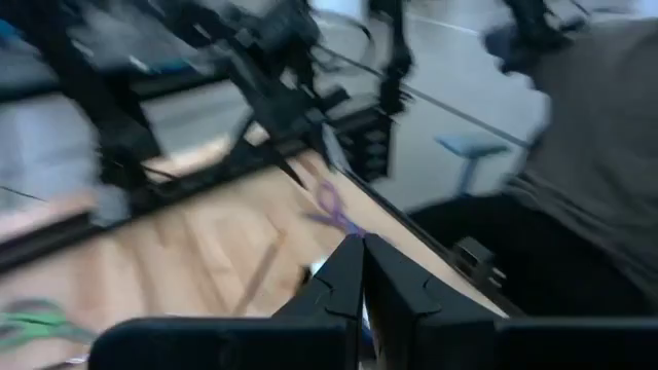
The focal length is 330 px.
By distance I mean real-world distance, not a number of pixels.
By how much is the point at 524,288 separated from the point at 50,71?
34.48 inches

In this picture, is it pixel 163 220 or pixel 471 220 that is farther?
pixel 471 220

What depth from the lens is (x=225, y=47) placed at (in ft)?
1.350

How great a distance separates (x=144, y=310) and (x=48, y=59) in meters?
0.366

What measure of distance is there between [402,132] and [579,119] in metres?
1.720

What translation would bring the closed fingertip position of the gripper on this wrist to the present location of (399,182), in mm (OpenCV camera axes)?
(383, -53, 1837)

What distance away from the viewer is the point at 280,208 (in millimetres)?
617

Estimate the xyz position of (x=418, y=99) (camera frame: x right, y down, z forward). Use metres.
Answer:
(0.721, -0.739, 2.762)

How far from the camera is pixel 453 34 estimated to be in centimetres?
396.0

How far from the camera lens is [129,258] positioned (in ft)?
1.761

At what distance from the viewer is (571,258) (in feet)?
2.264

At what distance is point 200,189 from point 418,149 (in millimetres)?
1778

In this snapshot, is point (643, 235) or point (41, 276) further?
point (643, 235)

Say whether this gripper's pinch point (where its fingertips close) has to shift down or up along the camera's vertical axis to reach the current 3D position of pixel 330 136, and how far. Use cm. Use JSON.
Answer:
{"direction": "up", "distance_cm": 12.9}

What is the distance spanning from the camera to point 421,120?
2495 millimetres

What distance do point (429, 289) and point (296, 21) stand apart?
0.404 meters

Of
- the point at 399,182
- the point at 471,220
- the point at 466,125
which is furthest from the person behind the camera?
the point at 466,125

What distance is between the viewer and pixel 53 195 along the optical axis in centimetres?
65.9

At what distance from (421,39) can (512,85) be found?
1.396 m

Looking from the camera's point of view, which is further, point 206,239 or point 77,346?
point 206,239

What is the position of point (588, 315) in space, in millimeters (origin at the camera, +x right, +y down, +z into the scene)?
(477, 236, 612)

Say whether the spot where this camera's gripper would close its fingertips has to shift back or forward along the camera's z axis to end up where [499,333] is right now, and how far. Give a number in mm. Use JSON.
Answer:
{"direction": "back", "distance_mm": 74}

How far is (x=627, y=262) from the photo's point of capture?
668 millimetres

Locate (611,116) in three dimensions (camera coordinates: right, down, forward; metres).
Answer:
(0.526, -0.135, 0.620)

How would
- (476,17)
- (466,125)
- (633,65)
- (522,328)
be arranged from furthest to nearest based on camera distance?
(476,17), (466,125), (633,65), (522,328)

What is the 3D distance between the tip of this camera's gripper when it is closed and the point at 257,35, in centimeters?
37.6

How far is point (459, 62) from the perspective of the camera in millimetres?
3309
